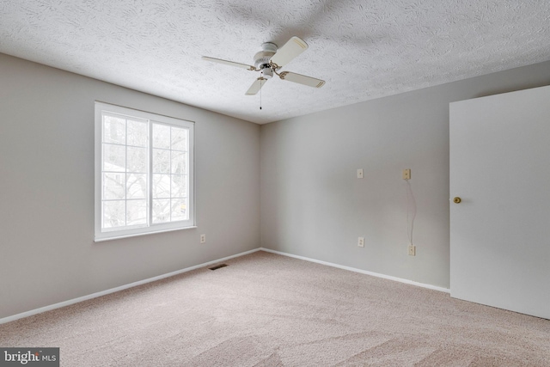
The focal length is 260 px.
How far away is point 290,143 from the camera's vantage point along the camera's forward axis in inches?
167

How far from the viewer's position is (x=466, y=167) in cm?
259

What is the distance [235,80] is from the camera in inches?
107

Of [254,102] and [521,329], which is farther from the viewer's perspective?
[254,102]

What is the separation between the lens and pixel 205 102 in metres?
3.47

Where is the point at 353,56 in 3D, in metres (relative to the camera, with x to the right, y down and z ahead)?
(0.69, -1.11, 2.24)

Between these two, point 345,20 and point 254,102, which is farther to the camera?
point 254,102

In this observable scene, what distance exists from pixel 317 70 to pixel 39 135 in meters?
2.67

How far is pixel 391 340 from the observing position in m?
1.92

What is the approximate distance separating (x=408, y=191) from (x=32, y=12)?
3683mm

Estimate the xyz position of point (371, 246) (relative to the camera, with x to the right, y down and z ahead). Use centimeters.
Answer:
(127, 82, 336)

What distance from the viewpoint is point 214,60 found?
1.83 m

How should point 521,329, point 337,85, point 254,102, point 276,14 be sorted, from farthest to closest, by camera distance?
point 254,102 → point 337,85 → point 521,329 → point 276,14

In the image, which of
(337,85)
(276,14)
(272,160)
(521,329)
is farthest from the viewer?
(272,160)

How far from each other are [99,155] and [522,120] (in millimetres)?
4164

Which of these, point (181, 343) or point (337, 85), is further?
point (337, 85)

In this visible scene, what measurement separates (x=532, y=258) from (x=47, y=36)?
4370mm

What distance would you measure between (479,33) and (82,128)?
361cm

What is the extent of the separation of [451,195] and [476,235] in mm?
434

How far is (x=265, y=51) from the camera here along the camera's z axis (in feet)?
6.54

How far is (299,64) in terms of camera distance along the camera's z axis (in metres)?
2.40

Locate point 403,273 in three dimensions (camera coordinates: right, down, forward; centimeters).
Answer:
(156, 110, 312)

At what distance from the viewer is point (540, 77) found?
2.36 m
